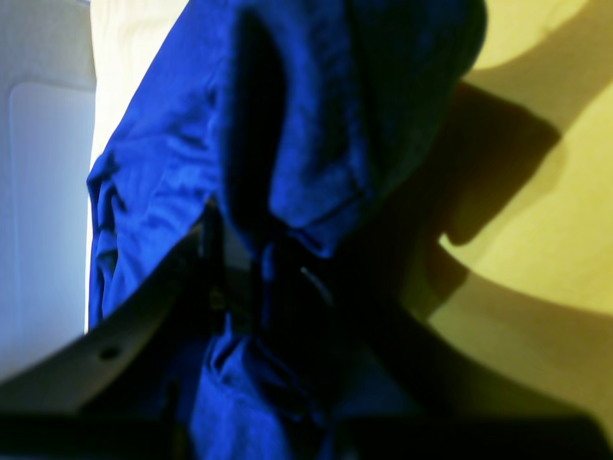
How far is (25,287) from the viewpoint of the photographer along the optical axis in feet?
1.63

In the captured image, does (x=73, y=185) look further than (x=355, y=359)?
Yes

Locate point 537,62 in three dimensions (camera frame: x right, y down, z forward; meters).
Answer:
(0.057, -0.042, 0.091)

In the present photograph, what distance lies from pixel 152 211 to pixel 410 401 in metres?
0.23

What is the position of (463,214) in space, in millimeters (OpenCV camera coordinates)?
(46, -4, 108)

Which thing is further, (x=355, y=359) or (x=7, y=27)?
(x=7, y=27)

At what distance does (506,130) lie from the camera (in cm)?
9.8

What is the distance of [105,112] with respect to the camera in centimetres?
34.4

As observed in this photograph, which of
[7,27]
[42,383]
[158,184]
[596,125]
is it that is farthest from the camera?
[7,27]

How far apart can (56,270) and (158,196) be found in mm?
414

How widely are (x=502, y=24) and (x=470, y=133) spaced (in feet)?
0.09

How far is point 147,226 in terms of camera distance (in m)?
0.25

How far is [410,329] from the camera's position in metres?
0.07

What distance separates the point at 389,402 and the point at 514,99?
8.4 centimetres

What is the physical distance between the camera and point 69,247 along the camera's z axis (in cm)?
50.8

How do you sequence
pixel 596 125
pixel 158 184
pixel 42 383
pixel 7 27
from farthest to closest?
1. pixel 7 27
2. pixel 158 184
3. pixel 596 125
4. pixel 42 383

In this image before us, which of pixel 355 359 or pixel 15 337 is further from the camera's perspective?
pixel 15 337

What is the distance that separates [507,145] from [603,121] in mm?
20

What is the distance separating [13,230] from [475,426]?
60.0 centimetres

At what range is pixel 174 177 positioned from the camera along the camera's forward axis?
0.20m

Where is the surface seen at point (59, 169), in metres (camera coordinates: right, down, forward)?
(-0.345, -0.084, 0.461)

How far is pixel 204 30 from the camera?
0.16 meters

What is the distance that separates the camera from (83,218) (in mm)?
502
